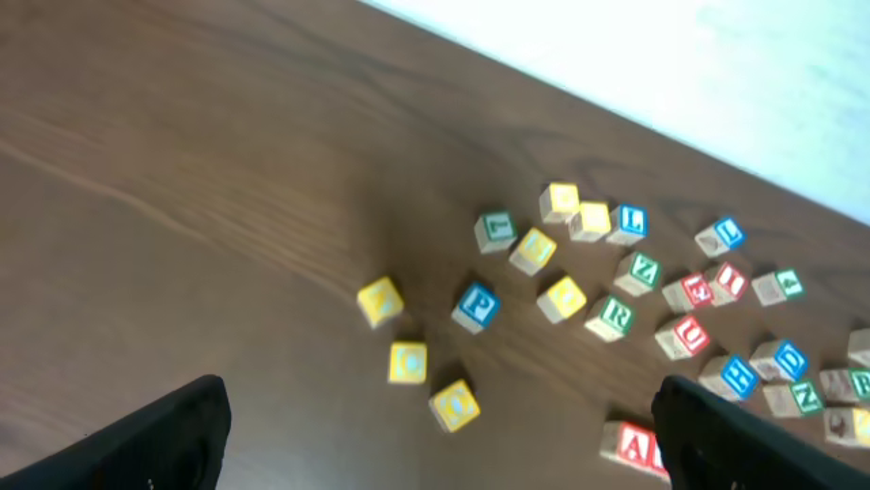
Please say distance from gripper finger tip until the blue block near (479, 304). Approx. 301 mm
Current distance from fingertips to the yellow block near (405, 351)? Approx. 279 mm
